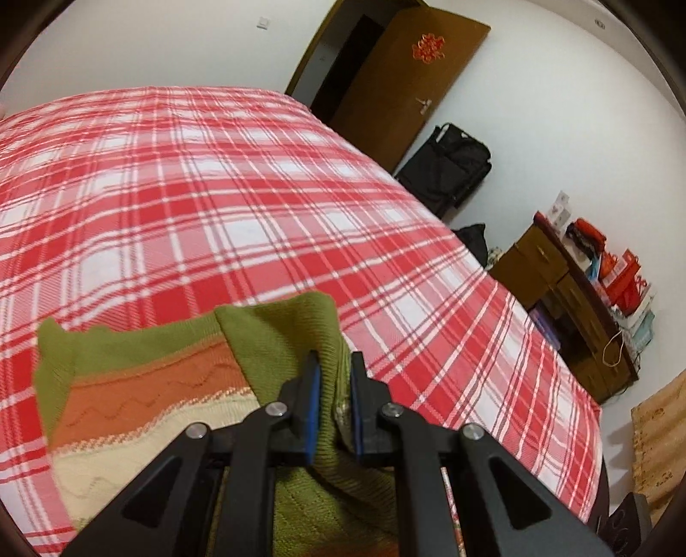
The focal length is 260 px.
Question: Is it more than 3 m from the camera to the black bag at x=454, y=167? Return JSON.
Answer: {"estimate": false}

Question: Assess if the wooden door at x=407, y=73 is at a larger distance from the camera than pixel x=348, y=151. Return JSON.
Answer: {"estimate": true}

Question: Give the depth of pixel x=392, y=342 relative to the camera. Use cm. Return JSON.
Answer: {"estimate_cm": 27.9}

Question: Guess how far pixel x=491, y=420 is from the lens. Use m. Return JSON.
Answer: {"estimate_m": 0.255}

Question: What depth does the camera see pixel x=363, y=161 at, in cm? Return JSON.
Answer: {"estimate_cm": 66.6}

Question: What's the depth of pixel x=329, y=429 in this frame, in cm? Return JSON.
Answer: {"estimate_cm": 9.2}

